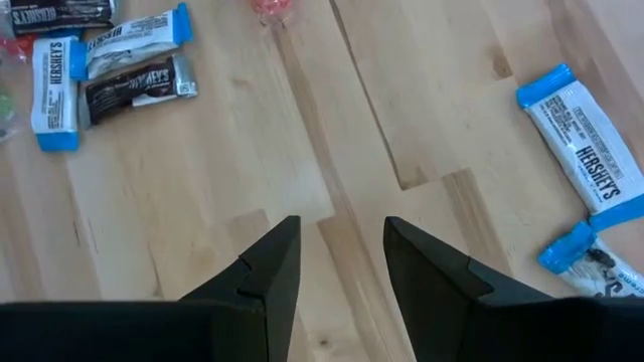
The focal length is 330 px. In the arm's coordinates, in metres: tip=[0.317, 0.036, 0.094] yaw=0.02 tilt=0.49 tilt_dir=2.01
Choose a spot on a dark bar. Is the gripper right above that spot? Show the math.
Dark bar: pixel (136, 91)
Going straight down, the gripper lands at: (371, 222)
Error right in the picture ~ -0.155 m
Error up in the picture ~ 0.087 m
Picture right, in the arm's axes = (cos(yaw), sin(yaw)) = (cos(0.02), sin(0.02)) = (1.000, 0.020)
Picture up, in the arm's axes = (-sin(yaw), cos(yaw)) = (-0.020, 1.000)
Move = error right * picture right + error up * picture up = -0.155 * (1.000, 0.020) + 0.087 * (-0.020, 1.000) = (-0.157, 0.084) m
New position = tip + move = (0.317, 0.036) + (-0.157, 0.084) = (0.160, 0.120) m
Length of the move = sqrt((-0.157)**2 + 0.084**2) = 0.178 m
Lined up (within 0.02 m)? 0.178 >= 0.02, so no
